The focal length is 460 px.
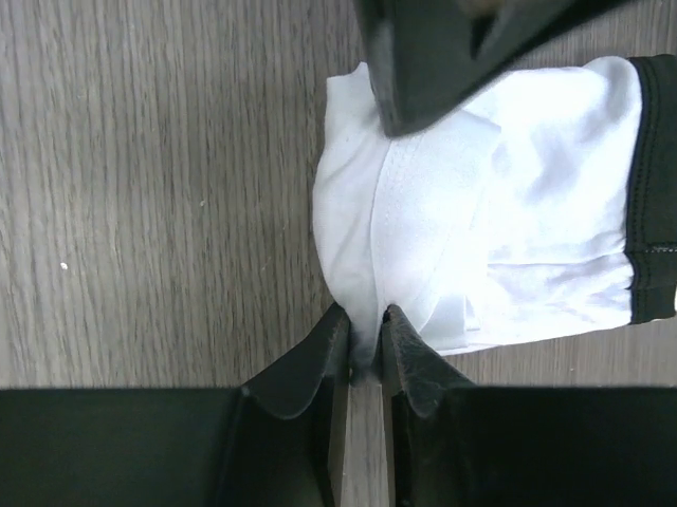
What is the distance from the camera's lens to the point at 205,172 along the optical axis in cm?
13.6

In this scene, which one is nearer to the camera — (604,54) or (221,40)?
(221,40)

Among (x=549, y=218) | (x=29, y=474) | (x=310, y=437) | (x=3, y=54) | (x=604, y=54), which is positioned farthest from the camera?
(x=604, y=54)

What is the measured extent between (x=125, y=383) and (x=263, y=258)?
53 millimetres

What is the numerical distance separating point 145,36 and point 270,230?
62mm

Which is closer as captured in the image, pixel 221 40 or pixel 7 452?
pixel 7 452

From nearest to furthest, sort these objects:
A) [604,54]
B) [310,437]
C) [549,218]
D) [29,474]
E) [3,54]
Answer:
[29,474] → [310,437] → [3,54] → [549,218] → [604,54]

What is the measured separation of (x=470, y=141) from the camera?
142mm

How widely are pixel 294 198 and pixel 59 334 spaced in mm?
75

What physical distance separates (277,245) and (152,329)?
0.043 metres

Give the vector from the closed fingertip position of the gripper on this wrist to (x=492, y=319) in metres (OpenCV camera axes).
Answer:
(0.046, 0.003, 0.007)

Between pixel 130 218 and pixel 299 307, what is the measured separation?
5.6 centimetres

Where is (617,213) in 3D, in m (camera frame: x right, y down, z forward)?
(0.099, -0.014, 0.155)

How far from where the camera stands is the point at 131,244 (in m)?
0.132

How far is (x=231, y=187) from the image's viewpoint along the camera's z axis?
5.45 inches

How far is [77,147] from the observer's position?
0.410 feet

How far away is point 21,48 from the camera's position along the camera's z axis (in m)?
0.119

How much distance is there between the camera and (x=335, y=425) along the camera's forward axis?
0.094 m

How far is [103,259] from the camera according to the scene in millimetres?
130

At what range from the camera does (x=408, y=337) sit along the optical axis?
0.110 m

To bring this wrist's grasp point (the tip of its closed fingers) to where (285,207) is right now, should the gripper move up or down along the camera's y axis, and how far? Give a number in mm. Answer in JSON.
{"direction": "up", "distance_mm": 34}

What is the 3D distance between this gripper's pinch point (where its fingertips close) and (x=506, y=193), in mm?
64

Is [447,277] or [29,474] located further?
[447,277]

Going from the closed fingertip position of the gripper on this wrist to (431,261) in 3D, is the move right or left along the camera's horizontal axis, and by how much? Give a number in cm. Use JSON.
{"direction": "right", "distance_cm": 2.1}

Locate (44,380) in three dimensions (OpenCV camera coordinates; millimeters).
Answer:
(-79, 35, 128)

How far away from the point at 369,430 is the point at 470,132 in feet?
0.356

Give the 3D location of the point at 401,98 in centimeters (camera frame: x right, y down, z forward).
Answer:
(1.5, -3.6, 10.6)
